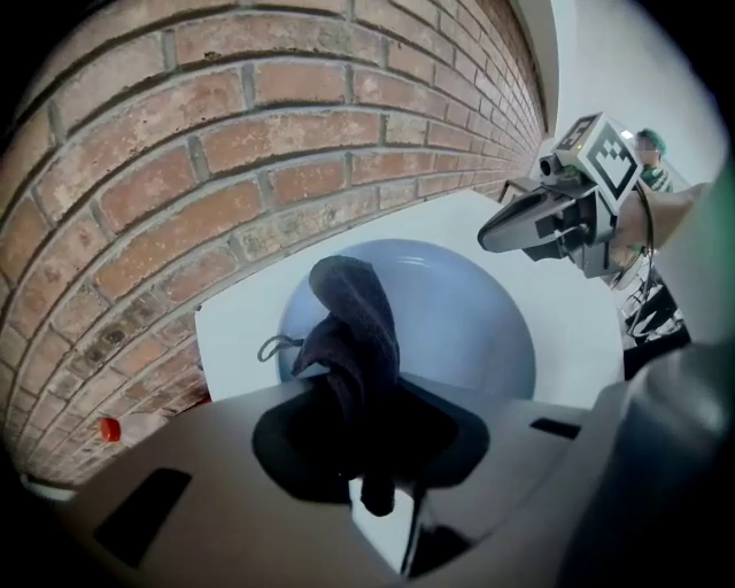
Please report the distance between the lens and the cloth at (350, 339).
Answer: About 8.9 cm
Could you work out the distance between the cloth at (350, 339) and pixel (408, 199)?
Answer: About 36.8 cm
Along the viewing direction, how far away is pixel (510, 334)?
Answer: About 16.3 cm
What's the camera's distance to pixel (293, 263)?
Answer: About 24.4 cm
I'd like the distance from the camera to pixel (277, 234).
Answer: About 21.7 cm
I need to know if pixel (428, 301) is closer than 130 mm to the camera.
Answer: Nope
